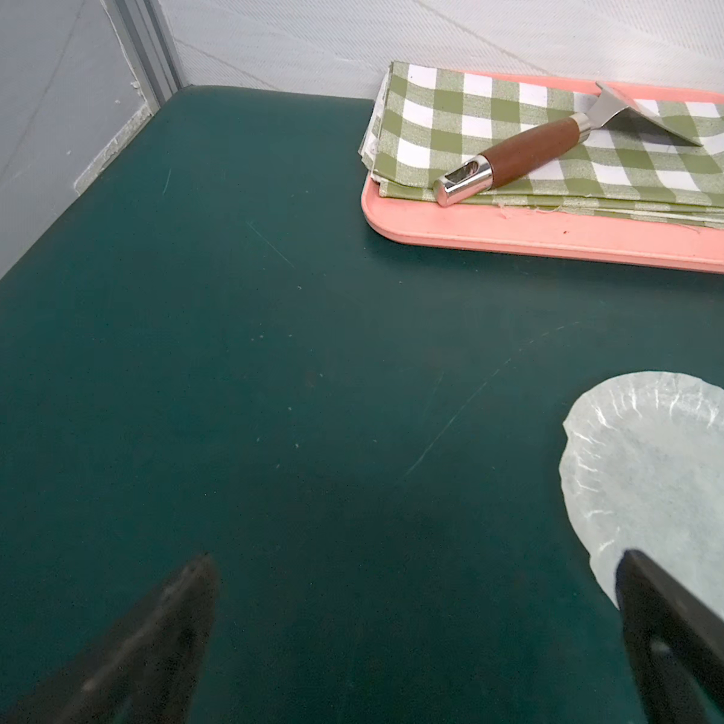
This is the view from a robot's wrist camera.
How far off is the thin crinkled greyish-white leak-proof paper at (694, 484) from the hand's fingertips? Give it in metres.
0.142
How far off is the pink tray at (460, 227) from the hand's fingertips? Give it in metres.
0.209
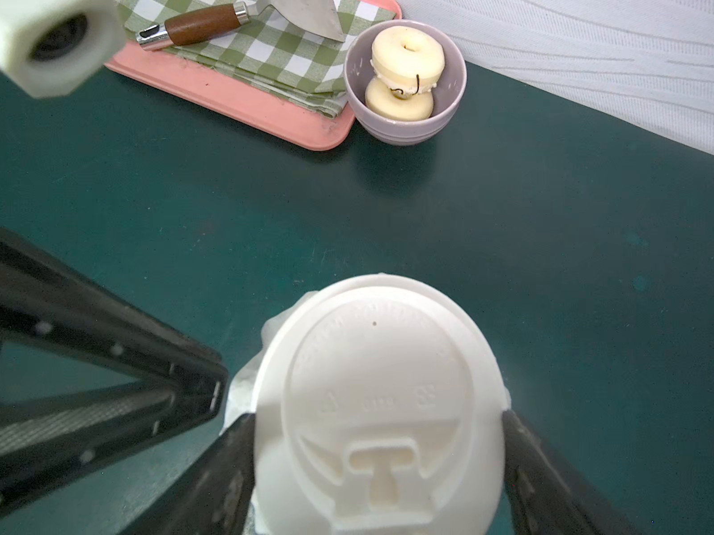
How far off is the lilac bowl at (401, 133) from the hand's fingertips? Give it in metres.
0.260
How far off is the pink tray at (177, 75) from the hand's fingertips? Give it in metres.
0.427
